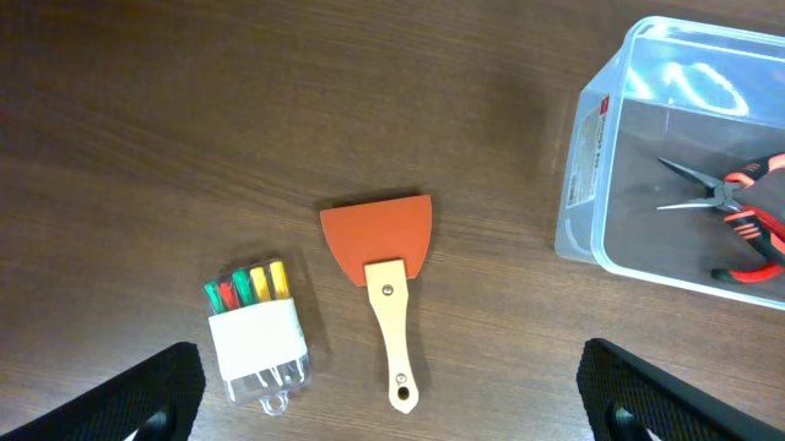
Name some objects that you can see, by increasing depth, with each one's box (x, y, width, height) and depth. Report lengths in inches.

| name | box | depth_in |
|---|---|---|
| red and black pliers | [657, 152, 128, 131] | 13.5 |
| orange scraper | [321, 196, 111, 218] | 13.8 |
| clear plastic bin | [556, 17, 229, 292] | 14.0 |

